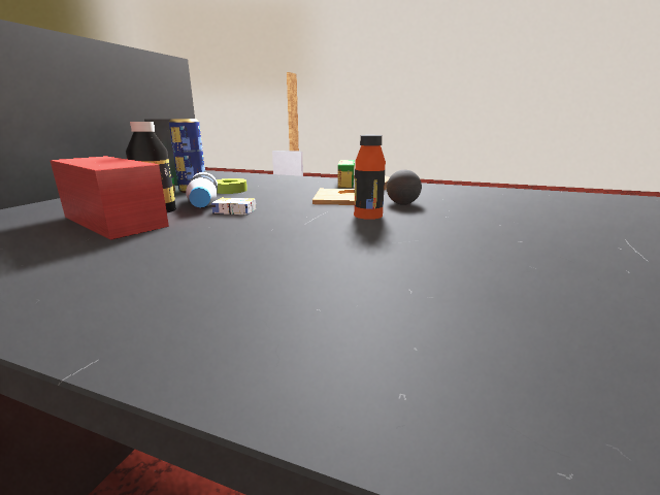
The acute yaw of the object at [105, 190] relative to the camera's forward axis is 51 degrees.
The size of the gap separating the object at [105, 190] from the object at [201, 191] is 2.2 inches.
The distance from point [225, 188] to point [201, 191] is 5.7 inches.
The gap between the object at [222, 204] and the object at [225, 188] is 4.6 inches.
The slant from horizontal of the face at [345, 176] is 90 degrees.
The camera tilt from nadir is 70 degrees.
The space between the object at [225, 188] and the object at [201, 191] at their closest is 1.3 inches.
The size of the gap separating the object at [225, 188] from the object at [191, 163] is 0.6 inches.
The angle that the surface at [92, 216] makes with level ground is 90 degrees.
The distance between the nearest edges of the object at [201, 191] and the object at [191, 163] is 2.1 inches.
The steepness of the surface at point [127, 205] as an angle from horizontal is 90 degrees.
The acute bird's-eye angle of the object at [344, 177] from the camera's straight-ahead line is 4 degrees.
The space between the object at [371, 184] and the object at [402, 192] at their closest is 1.9 inches.
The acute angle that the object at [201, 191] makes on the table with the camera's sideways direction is 75 degrees.
